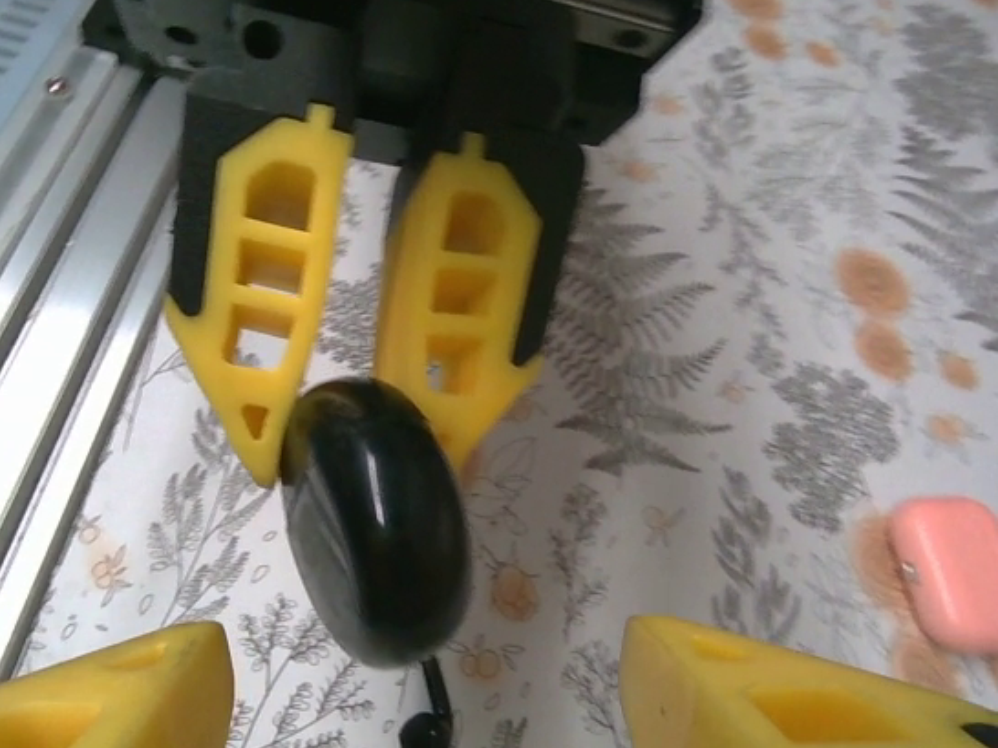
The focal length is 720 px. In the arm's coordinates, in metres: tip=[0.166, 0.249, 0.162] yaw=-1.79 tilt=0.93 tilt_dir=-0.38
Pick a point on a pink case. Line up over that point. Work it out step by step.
Pink case: at (944, 536)
Going straight down, the gripper lands at: (409, 663)
Offset right in the picture ≈ 0.233 m
Offset up in the picture ≈ 0.058 m
Picture right, in the arm's axes = (cos(yaw), sin(yaw)) = (cos(-1.79), sin(-1.79)) = (-0.217, -0.976)
Picture up, in the arm's axes = (-sin(yaw), cos(yaw)) = (0.976, -0.217)
Move = offset right × picture right + offset up × picture up = 0.233 × (-0.217, -0.976) + 0.058 × (0.976, -0.217) = (0.006, -0.240) m
Goal = tip + move = (0.166, 0.249) + (0.006, -0.240) = (0.172, 0.009) m
Length of the move = √(0.006² + (-0.240)²) = 0.240 m
Already lined up (within 0.02 m)? 0.240 ≥ 0.02, so no
